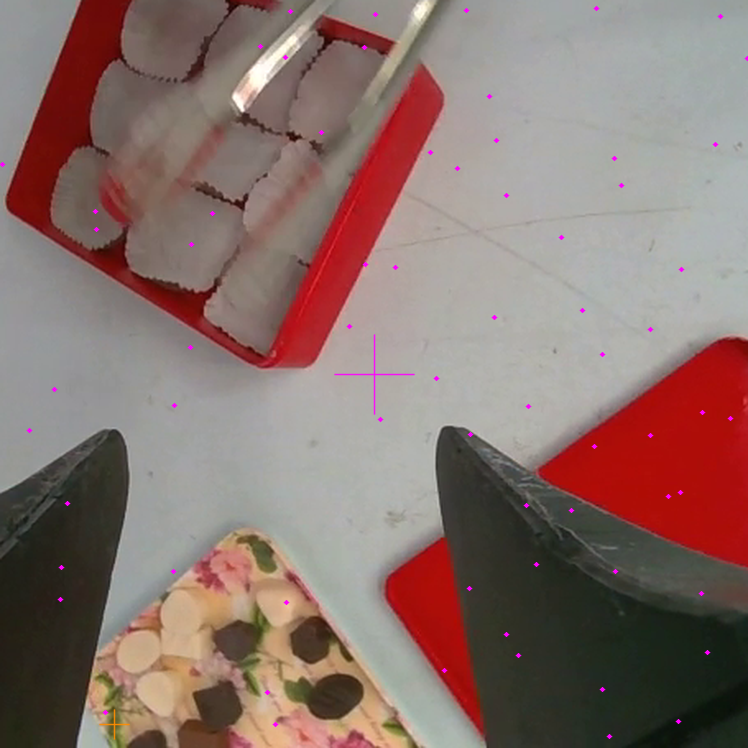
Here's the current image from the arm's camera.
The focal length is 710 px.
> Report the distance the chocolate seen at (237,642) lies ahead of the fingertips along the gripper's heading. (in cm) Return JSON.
{"value_cm": 7.0}
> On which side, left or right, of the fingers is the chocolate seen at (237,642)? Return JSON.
{"value": "left"}
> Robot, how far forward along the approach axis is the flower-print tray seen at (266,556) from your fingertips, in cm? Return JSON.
{"value_cm": 11.7}
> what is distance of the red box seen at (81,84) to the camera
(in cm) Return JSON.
{"value_cm": 51.3}
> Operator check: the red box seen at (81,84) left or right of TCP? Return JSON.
{"value": "left"}
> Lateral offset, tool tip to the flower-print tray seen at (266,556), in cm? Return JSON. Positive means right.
{"right_cm": -1.1}
